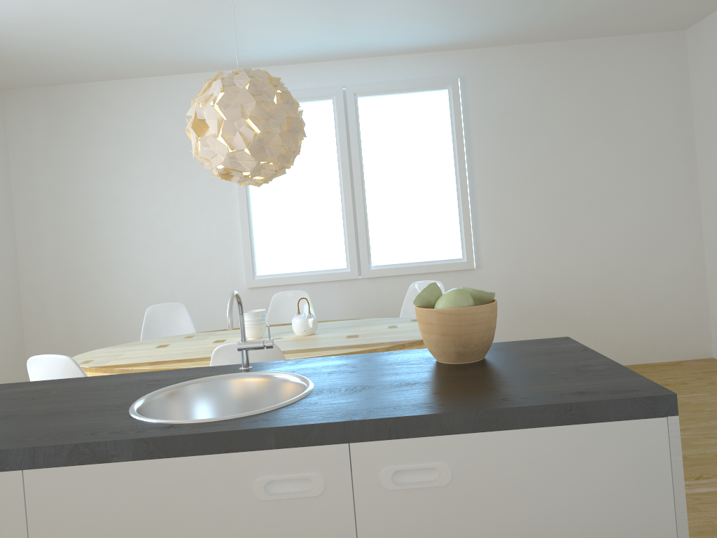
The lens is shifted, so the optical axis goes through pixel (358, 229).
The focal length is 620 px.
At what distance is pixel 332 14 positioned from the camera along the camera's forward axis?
4019 millimetres

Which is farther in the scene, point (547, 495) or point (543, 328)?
point (543, 328)

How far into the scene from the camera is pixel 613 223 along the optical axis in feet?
16.7

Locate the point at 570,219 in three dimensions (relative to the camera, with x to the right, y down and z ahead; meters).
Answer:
(1.74, -0.08, 5.10)

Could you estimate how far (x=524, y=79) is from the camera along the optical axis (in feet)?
16.7

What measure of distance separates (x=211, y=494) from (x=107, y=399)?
0.46 meters

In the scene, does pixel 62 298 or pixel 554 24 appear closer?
pixel 554 24

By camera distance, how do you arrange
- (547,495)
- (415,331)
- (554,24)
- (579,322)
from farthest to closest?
1. (579,322)
2. (554,24)
3. (415,331)
4. (547,495)

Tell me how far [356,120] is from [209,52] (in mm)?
1258

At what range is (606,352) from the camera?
16.7 feet

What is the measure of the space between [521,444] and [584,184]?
4338mm

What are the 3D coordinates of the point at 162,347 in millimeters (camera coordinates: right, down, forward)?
(-1112, 666, 3521)

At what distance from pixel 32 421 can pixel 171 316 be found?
3084 mm

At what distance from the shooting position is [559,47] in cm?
510

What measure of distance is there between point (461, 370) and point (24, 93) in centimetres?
499

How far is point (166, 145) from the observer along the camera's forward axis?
513 centimetres

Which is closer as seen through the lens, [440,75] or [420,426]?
[420,426]

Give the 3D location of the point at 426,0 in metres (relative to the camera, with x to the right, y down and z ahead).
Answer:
(0.43, -1.45, 3.91)

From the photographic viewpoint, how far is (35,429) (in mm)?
1246

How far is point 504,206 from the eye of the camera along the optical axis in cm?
511

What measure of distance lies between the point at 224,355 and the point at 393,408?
138 centimetres

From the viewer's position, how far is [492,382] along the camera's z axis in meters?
1.31

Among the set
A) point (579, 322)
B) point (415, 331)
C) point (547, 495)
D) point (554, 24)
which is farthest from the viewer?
point (579, 322)
